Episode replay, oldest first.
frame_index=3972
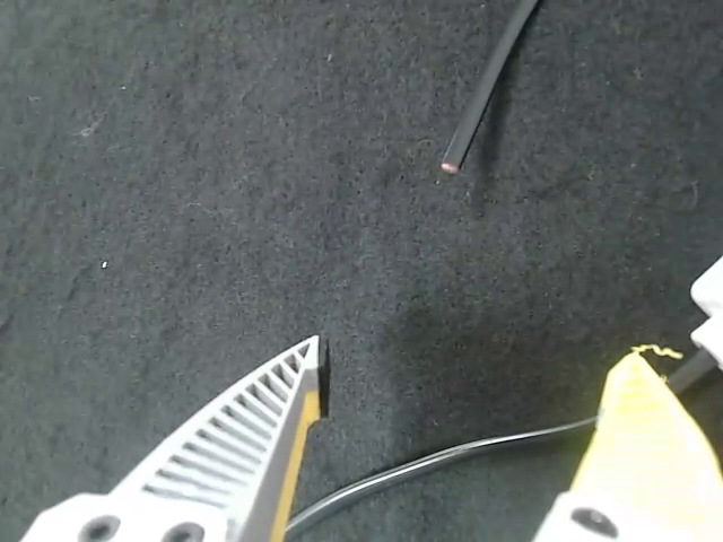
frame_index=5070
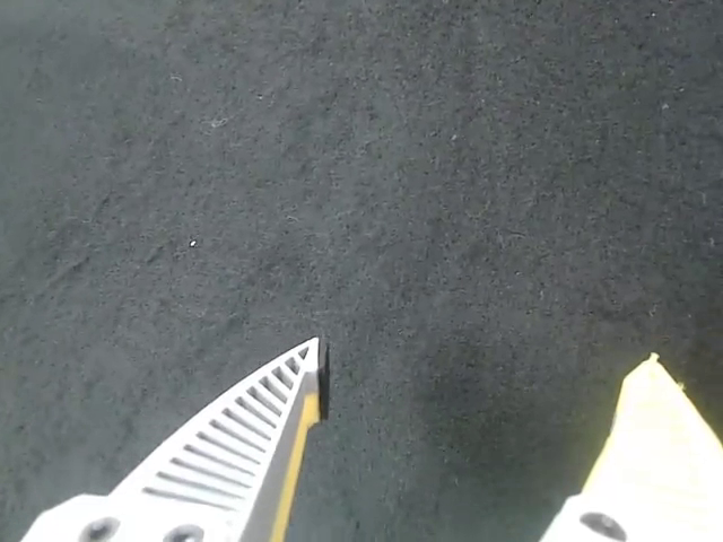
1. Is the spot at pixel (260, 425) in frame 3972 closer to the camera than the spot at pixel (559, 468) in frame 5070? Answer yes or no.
yes
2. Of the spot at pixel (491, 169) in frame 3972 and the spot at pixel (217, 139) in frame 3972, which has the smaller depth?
spot at pixel (491, 169) in frame 3972
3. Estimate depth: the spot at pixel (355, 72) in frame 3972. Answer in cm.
16.2
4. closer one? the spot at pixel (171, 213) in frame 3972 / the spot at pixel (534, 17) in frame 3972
spot at pixel (534, 17) in frame 3972
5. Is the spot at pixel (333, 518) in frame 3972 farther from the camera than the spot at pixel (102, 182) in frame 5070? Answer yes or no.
no
